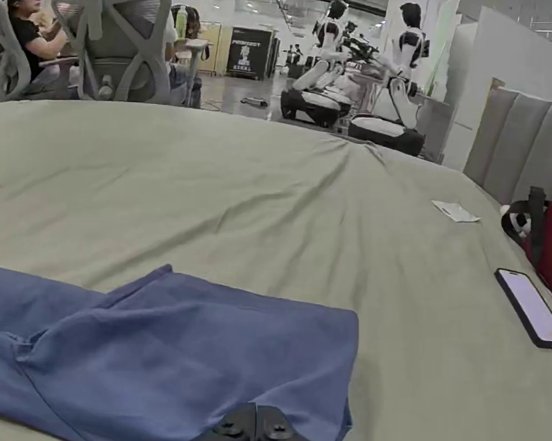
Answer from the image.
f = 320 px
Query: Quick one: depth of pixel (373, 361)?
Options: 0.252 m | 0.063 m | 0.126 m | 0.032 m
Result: 0.252 m
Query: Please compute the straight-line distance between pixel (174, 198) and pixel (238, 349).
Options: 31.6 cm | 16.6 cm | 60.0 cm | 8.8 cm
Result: 31.6 cm
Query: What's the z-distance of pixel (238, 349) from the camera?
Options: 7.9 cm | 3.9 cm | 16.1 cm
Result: 16.1 cm
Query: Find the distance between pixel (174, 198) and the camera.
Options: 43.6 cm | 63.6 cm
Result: 43.6 cm
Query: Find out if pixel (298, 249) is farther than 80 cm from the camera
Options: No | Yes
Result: No
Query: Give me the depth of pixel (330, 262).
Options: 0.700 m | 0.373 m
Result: 0.373 m
